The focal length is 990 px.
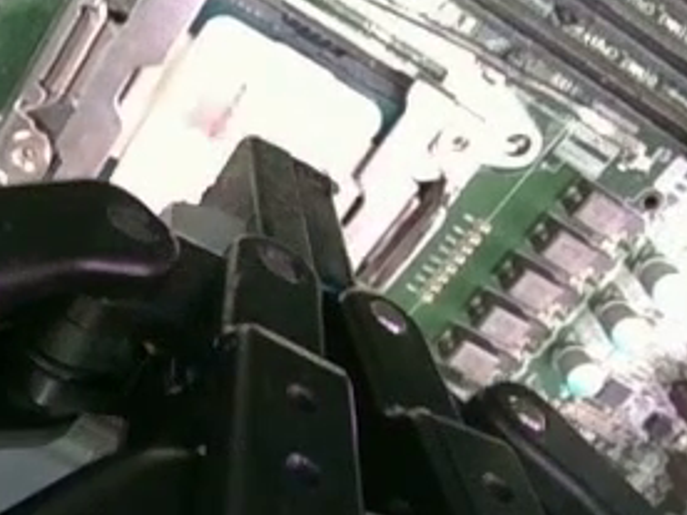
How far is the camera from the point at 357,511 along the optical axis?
0.270ft

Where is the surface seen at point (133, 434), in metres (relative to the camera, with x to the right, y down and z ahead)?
(-0.024, 0.020, 0.109)

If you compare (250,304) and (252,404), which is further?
(250,304)

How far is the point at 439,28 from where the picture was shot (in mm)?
190

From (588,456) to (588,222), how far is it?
0.10 meters

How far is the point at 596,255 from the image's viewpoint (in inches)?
8.41

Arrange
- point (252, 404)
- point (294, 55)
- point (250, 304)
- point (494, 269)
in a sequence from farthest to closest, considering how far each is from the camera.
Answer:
point (494, 269)
point (294, 55)
point (250, 304)
point (252, 404)

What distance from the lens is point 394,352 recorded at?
121 mm

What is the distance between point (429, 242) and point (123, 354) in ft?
0.38

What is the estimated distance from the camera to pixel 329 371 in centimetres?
10.0

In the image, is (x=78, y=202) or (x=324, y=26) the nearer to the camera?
(x=78, y=202)

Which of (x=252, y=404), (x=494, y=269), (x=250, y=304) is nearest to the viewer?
(x=252, y=404)

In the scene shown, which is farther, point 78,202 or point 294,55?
point 294,55

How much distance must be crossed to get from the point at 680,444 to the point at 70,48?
6.67 inches

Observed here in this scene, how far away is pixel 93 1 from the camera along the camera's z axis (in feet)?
0.57

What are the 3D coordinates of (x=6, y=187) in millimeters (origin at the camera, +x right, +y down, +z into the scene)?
(-36, -7, 101)

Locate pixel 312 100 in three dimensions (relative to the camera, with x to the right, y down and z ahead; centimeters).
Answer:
(-0.6, -2.9, 18.6)

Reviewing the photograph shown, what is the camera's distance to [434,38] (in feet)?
0.63

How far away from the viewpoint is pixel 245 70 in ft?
0.60

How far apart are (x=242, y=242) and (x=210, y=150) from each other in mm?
71

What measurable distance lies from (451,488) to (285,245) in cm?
5.0

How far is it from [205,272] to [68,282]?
0.03 m

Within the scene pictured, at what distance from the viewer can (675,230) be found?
0.22 metres
